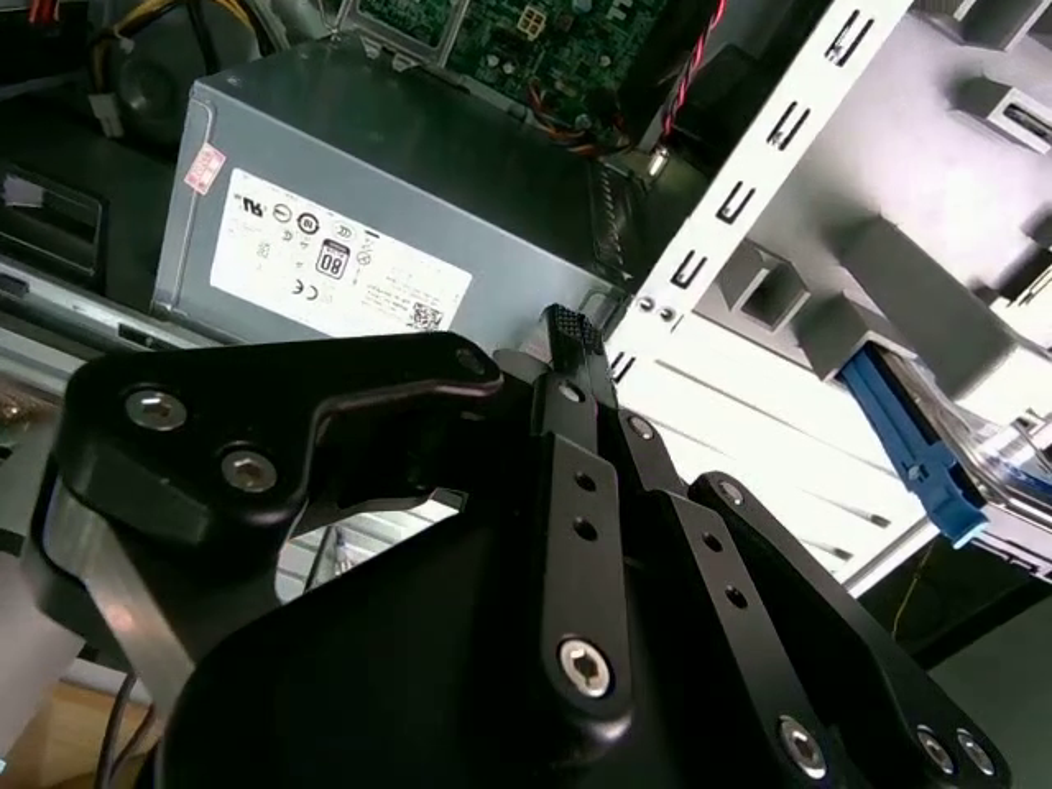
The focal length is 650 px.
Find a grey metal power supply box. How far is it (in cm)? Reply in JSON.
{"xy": [355, 198], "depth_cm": 19.4}
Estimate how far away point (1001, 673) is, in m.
1.659
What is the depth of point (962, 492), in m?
0.256
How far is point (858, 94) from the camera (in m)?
0.309
